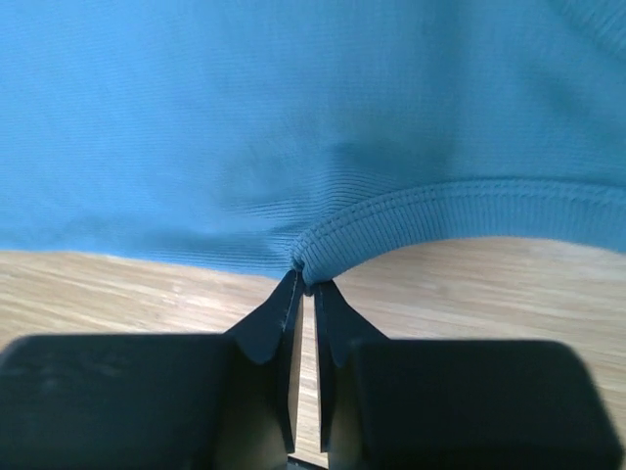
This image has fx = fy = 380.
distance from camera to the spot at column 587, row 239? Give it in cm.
11.8
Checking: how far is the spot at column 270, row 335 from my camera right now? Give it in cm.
8.4
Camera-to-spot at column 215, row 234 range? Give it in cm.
17.9
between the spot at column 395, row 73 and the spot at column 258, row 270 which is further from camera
spot at column 258, row 270
